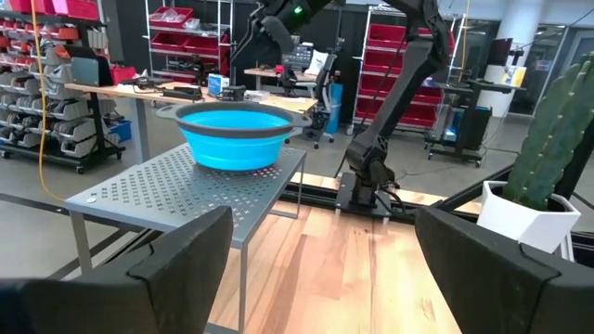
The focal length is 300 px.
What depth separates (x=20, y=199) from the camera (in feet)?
7.06

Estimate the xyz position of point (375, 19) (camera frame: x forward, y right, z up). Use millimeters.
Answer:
(3927, 998, 1984)

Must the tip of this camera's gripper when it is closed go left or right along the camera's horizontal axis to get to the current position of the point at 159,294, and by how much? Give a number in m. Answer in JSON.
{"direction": "left", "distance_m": 0.039}

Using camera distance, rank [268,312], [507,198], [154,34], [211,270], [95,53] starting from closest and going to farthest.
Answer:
[211,270] < [268,312] < [507,198] < [95,53] < [154,34]

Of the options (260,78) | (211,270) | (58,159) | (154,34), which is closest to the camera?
(211,270)

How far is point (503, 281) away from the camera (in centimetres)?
6.7

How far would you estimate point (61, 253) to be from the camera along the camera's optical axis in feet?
5.59

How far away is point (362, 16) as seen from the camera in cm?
393.9

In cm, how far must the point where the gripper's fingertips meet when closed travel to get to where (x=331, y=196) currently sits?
62.0

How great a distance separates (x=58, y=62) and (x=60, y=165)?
951 mm

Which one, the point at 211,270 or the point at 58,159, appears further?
the point at 58,159

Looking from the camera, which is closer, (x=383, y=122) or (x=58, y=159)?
(x=383, y=122)

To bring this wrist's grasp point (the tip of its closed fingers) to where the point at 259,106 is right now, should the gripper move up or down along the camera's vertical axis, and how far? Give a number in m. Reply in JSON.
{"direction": "up", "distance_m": 0.142}

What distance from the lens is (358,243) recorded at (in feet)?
1.91

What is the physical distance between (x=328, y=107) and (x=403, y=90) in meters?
2.97

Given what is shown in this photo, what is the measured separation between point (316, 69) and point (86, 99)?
8.027ft

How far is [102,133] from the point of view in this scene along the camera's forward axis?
2.75 meters

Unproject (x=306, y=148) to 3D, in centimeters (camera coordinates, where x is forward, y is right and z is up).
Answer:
(351.4, 8.5, 24.5)

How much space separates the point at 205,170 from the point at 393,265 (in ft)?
1.18

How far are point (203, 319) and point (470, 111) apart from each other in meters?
3.92

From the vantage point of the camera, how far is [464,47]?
3807mm

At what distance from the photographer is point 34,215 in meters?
2.01

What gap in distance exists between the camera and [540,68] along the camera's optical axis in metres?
3.96

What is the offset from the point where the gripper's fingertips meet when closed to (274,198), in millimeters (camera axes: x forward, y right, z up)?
(300, -44, -19)

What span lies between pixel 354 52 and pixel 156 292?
440.4 centimetres

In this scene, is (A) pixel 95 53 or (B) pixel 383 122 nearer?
(B) pixel 383 122

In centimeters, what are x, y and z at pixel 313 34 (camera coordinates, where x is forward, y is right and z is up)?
(420.6, 19.3, 189.8)
